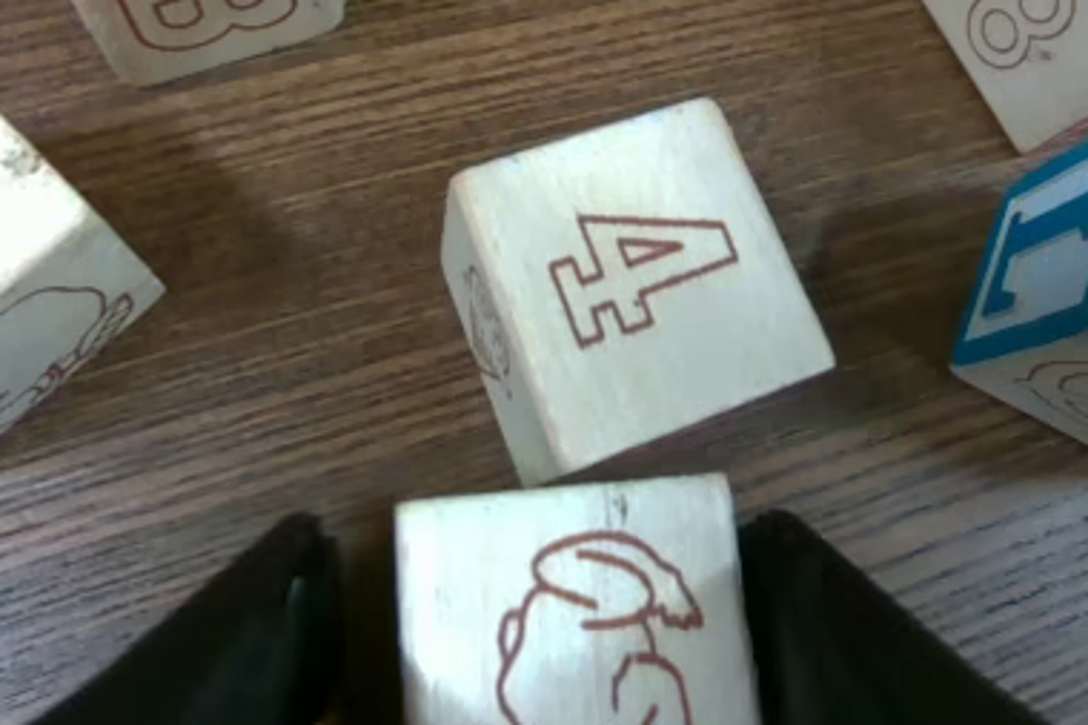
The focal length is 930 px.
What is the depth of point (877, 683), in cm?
6.2
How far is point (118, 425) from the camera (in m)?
0.106
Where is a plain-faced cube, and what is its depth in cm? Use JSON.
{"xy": [619, 273], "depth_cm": 8.8}
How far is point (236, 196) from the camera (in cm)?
11.7
